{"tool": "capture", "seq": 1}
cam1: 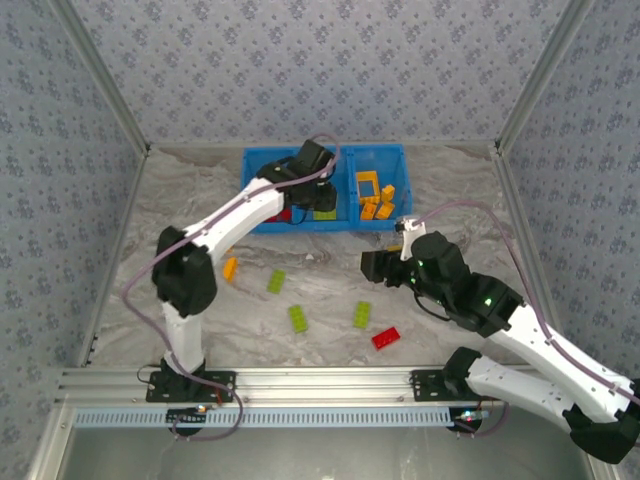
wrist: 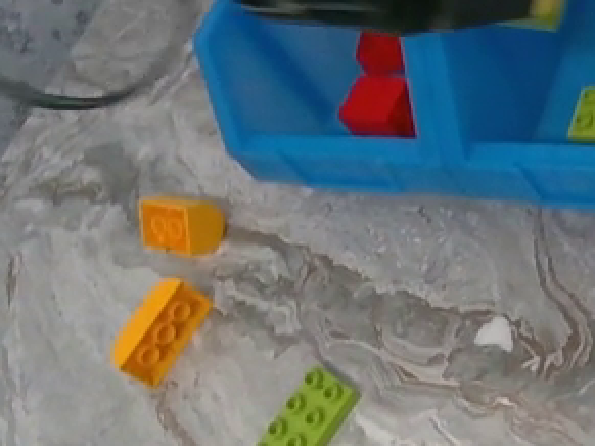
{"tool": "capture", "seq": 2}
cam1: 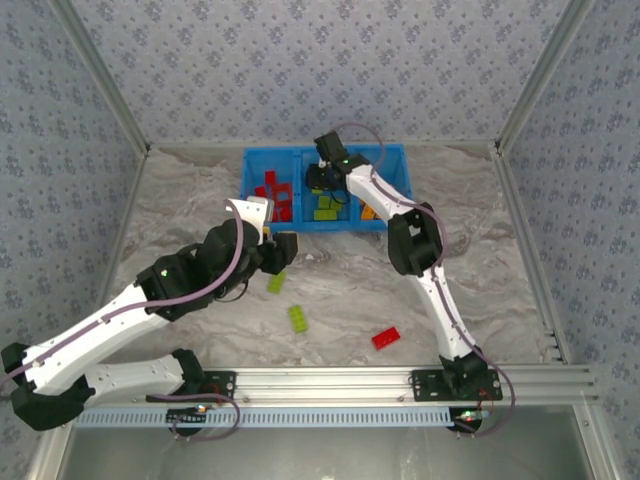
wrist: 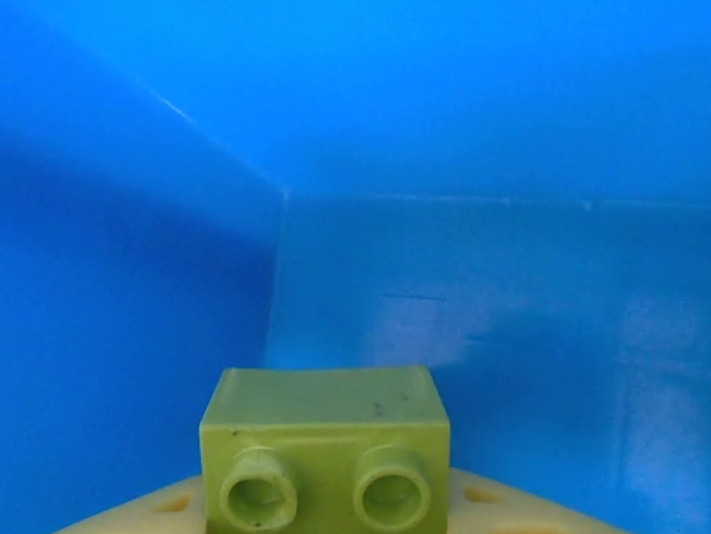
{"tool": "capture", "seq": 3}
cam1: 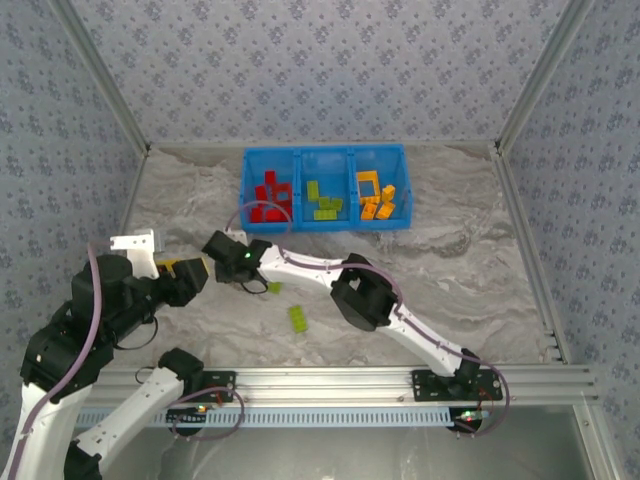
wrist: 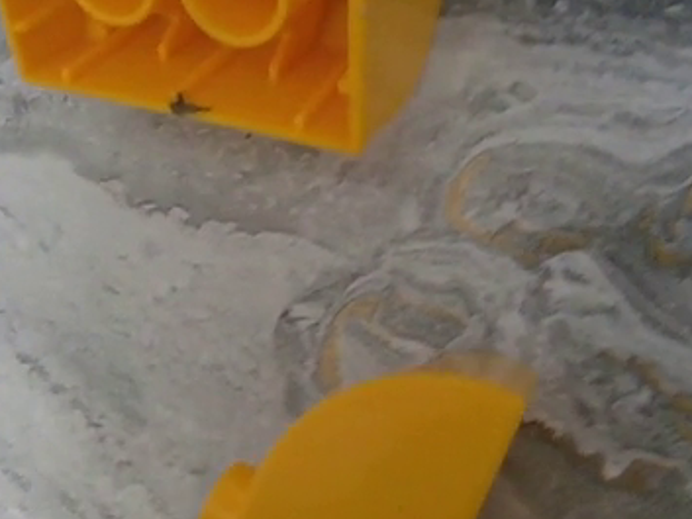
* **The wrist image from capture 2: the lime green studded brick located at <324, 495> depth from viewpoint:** 7.2 cm
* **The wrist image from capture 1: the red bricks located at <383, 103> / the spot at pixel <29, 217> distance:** 34.3 cm
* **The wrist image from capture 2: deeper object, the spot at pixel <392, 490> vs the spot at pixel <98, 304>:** The spot at pixel <98, 304>
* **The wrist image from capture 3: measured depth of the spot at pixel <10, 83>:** 11.8 cm
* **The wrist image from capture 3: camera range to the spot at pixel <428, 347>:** 9.7 cm
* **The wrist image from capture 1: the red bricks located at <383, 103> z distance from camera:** 47.5 cm
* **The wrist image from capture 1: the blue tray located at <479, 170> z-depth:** 38.4 cm
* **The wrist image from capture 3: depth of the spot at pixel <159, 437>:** 10.7 cm
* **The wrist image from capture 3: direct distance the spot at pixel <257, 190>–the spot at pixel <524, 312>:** 3.9 cm
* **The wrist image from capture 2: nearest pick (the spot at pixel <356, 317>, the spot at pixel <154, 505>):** The spot at pixel <154, 505>
